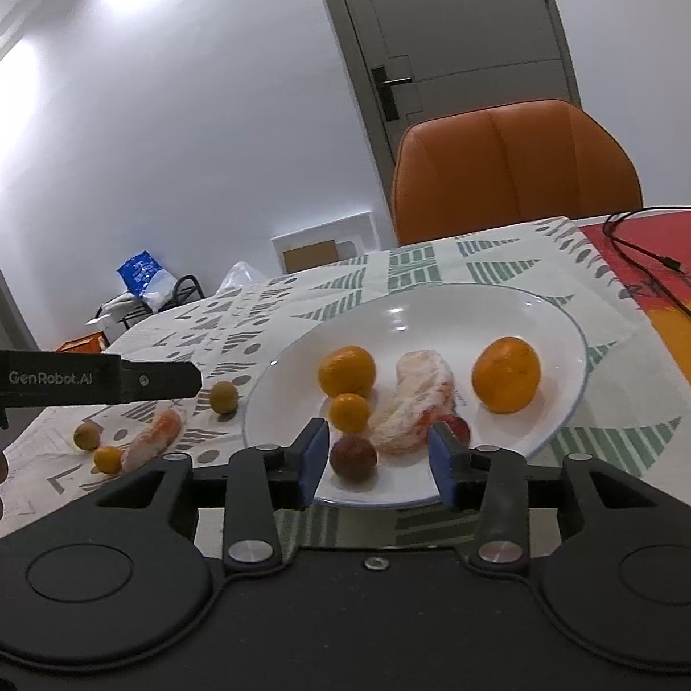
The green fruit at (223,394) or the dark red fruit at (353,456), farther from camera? the green fruit
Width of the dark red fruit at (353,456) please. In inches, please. 1.0 inches
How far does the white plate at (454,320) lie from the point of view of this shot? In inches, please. 12.2 inches
